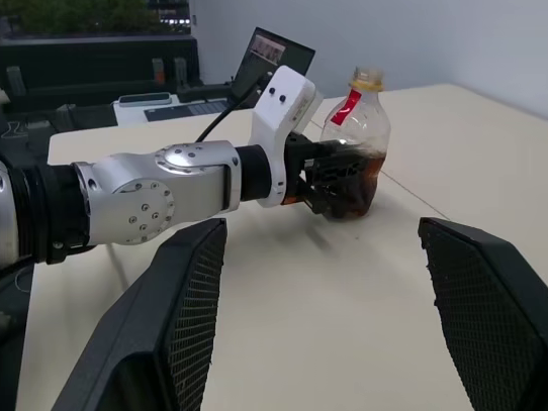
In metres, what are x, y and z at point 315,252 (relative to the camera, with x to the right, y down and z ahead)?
(0.038, 0.042, 0.357)

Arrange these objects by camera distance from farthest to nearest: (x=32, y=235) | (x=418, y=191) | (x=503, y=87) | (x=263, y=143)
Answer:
(x=503, y=87)
(x=418, y=191)
(x=263, y=143)
(x=32, y=235)

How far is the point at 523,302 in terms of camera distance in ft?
0.21

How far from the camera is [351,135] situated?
36.2 cm

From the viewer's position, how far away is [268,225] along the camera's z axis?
1.271 ft

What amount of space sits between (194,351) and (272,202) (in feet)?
0.90

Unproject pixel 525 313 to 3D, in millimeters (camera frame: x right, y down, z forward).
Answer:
(39, 17, 61)

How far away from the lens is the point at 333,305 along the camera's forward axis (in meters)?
0.31

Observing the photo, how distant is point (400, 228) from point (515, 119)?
0.42 metres

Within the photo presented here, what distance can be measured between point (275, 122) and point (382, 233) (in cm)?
15.6

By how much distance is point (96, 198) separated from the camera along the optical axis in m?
0.25

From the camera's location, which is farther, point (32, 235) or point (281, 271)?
point (281, 271)

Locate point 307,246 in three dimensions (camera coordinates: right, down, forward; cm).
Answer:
(3.1, 3.8, 36.5)

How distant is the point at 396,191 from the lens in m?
0.45

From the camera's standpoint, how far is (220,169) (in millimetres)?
302

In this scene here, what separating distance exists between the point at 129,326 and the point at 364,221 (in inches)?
13.96

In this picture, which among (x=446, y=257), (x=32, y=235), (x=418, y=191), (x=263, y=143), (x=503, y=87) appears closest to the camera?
(x=446, y=257)

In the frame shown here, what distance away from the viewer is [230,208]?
32.7 cm

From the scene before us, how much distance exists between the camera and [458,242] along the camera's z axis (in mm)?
82

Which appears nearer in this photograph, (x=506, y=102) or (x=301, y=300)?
(x=301, y=300)

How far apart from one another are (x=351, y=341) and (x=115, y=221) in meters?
0.18

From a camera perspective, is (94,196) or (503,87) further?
(503,87)

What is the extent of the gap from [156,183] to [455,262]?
0.737 ft
